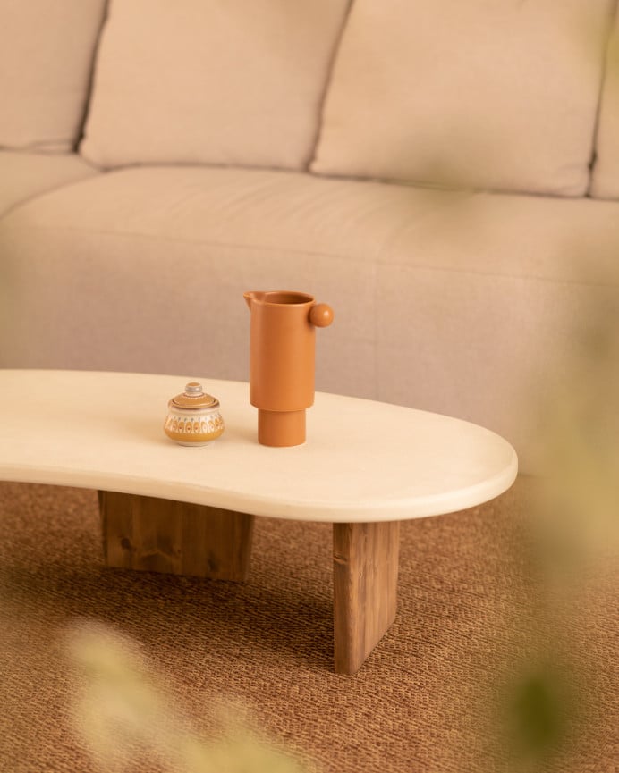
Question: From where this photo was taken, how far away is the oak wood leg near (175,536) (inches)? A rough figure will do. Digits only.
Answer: 102

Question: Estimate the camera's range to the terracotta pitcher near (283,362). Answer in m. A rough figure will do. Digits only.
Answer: 2.22

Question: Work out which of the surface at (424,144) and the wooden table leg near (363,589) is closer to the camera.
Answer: surface at (424,144)

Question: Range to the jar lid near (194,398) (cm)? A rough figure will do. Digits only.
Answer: 225

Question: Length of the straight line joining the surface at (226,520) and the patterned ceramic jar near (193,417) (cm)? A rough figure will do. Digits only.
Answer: 38

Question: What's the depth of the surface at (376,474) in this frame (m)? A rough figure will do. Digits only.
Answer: 2.16

